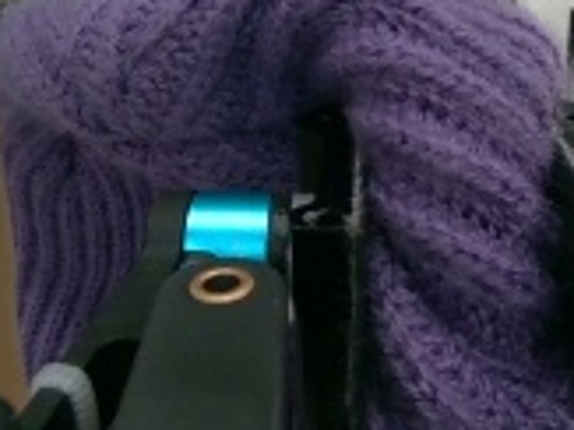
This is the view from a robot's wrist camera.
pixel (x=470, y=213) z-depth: 8.1cm
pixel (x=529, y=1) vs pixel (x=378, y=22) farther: pixel (x=529, y=1)
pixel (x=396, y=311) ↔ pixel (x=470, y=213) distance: 1.3cm
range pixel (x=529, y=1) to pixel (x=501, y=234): 358.5cm
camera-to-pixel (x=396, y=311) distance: 8.4cm
